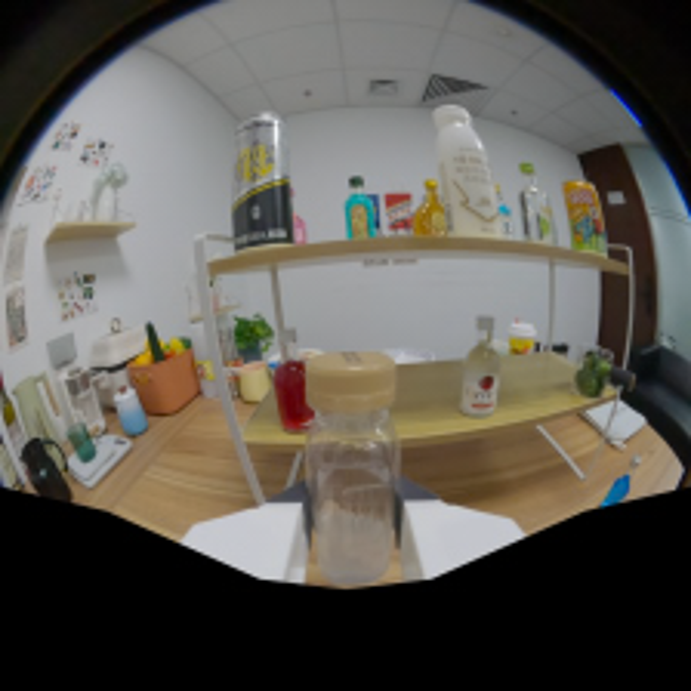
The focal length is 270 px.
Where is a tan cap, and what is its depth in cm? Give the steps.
Position in the image: (337, 384)
Endpoints: (306, 382), (393, 382)
Size in the image = 393 - 306 = 87 px
Physical size ~ 3.0 cm
Depth = focal length * physical size / size in the image = 270 * 3.0 / 87 = 9.3 cm
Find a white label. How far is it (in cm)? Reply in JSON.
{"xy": [479, 396], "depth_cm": 23.3}
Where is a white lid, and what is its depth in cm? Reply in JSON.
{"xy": [522, 328], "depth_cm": 63.6}
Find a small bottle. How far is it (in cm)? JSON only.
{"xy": [479, 368], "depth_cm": 22.8}
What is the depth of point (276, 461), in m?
0.441
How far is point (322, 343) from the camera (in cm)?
214.9
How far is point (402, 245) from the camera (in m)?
0.185
